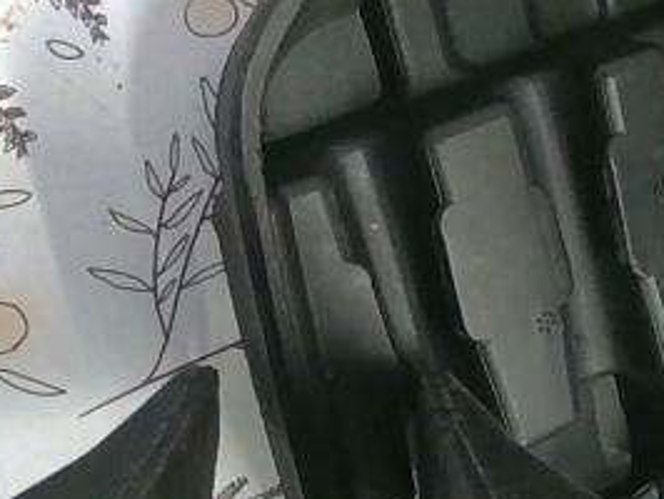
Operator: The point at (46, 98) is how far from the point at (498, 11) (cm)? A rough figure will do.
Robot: Close to 7 centimeters.
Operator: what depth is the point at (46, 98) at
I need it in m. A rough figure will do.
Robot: Its depth is about 0.14 meters.
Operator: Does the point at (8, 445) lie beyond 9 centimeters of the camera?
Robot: Yes.
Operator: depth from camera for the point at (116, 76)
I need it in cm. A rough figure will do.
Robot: It's roughly 14 centimeters from the lens.
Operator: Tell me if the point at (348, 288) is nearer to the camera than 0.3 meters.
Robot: Yes.
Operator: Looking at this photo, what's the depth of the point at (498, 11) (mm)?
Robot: Close to 149 millimeters.
